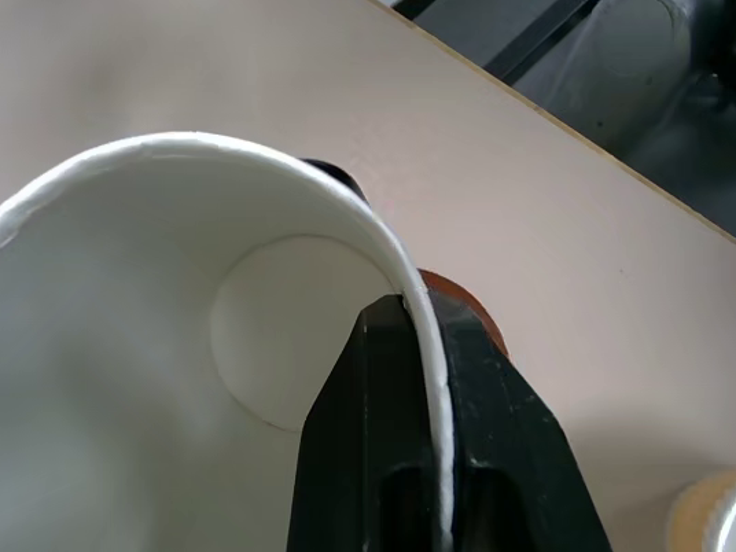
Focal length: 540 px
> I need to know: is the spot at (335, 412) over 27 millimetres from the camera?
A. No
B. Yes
B.
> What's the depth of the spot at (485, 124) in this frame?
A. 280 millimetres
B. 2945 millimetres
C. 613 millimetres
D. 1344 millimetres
A.
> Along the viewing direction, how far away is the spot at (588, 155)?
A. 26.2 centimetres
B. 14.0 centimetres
A.
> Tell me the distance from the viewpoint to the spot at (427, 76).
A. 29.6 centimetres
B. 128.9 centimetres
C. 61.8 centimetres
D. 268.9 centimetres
A.
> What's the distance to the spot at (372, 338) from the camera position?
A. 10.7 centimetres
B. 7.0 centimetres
B.
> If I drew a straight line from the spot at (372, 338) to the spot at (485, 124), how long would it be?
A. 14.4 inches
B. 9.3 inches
B.
